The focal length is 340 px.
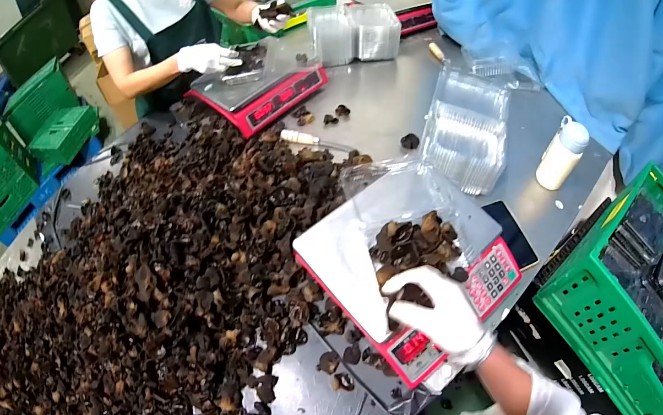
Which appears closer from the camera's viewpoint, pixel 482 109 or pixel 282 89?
pixel 482 109

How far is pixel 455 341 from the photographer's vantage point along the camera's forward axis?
0.333 m

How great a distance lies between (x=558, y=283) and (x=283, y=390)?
522mm

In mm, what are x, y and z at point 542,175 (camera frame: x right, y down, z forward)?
(503, -92, 706)

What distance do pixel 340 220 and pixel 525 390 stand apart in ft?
1.265

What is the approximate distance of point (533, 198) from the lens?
27.93 inches

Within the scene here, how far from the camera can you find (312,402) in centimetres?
50.6

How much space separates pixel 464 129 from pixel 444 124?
0.045m

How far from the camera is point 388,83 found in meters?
1.018

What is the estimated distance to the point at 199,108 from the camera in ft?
3.055

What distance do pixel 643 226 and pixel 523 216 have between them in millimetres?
290

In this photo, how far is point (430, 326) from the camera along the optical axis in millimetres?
344

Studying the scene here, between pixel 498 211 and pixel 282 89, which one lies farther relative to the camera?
pixel 282 89

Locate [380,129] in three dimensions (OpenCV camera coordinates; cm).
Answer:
(12.5, -20.6, 86.5)

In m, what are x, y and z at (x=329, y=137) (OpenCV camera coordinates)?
(-0.007, -0.173, 0.831)

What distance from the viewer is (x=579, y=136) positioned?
585 millimetres

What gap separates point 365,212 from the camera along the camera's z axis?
1.864 feet

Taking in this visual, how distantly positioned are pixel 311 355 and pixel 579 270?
0.480 meters

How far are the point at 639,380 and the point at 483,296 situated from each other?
1.192 ft

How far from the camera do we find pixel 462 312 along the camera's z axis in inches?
13.35
